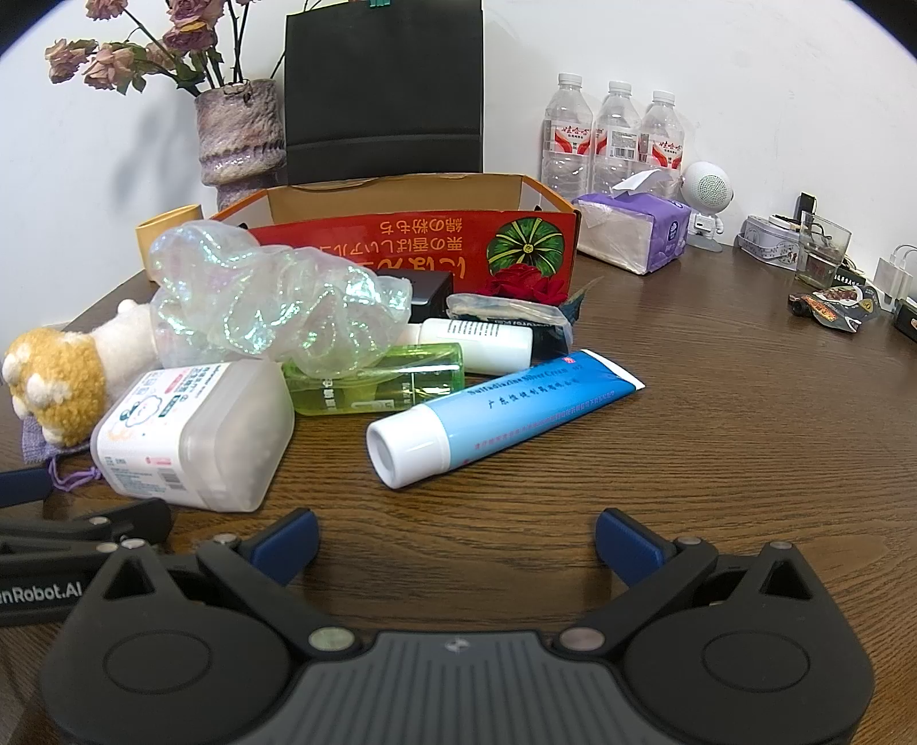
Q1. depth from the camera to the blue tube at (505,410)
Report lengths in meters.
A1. 0.177 meters

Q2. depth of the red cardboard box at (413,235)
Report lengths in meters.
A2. 0.278 meters

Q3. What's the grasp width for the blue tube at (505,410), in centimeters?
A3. 3.1 centimeters

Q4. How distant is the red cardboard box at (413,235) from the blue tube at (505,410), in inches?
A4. 6.6 inches

